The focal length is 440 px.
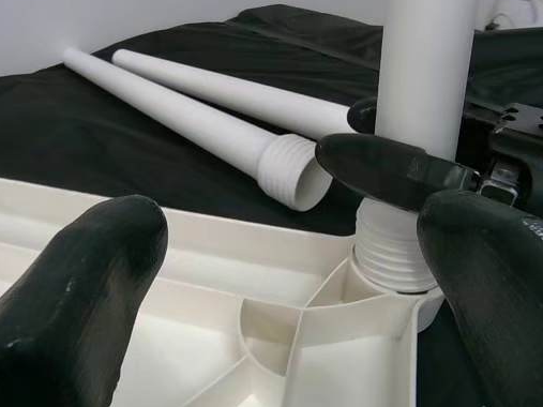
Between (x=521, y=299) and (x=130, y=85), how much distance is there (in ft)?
1.57

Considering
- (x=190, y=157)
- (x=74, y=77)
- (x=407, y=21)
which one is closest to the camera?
(x=407, y=21)

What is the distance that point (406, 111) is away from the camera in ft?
0.61

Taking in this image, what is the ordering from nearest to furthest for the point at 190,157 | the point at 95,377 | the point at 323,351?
the point at 95,377 → the point at 323,351 → the point at 190,157

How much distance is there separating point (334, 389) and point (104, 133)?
359 mm

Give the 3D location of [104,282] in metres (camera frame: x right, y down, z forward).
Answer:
(-0.026, 0.012, 0.067)

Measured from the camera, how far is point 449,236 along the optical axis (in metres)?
0.09

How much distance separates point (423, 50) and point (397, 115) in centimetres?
2.8

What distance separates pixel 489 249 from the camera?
0.08 m

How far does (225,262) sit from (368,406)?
0.13 metres

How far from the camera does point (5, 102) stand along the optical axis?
49.3 cm

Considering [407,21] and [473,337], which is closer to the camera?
[473,337]

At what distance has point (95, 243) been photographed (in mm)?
71

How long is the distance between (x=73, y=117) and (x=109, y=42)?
18.4cm

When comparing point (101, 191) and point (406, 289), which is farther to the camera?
point (101, 191)

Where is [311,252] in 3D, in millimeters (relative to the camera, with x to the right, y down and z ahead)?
(24, 30, 270)

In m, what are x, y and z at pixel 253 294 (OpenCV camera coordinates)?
(-0.011, 0.056, 0.269)

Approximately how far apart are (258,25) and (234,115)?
1.129 ft

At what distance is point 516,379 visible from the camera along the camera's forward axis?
0.234 feet

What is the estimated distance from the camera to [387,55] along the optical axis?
0.606 ft

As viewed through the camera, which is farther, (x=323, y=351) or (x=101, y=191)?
(x=101, y=191)

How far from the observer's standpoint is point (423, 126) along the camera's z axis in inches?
7.38

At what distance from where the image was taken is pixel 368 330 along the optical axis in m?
0.24
